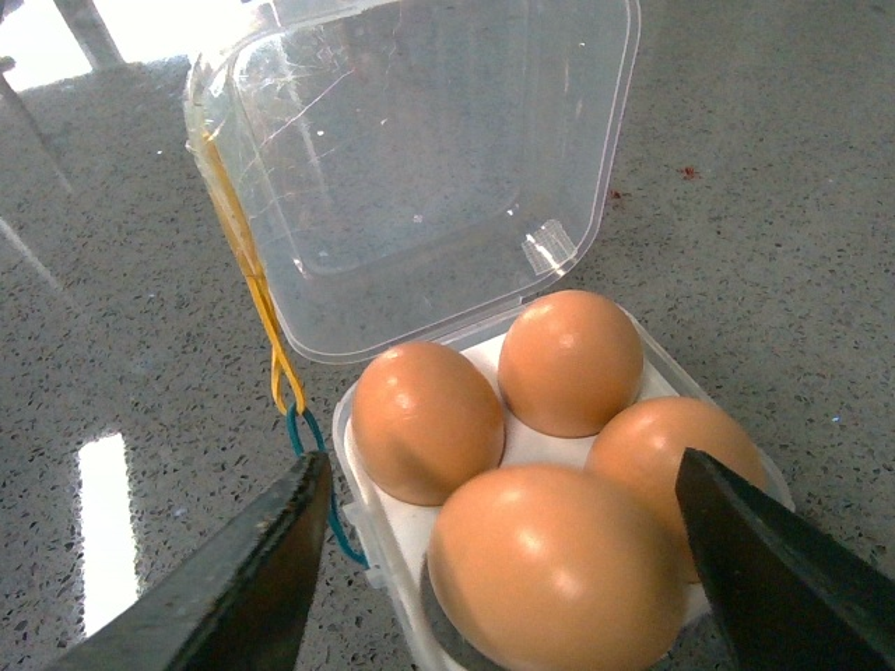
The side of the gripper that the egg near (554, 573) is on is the right.
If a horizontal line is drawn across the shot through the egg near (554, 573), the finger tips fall above it.
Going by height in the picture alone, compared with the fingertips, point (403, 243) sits higher.
